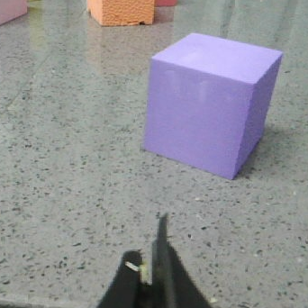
Q: For a two-finger grasp, how wide is the purple cube seen at <210, 103>?
a: 11.0 centimetres b: 7.5 centimetres
A: b
Q: Depth estimate for the purple cube seen at <210, 103>, please.
a: 8.5 centimetres b: 14.2 centimetres c: 5.1 centimetres d: 23.8 centimetres
A: d
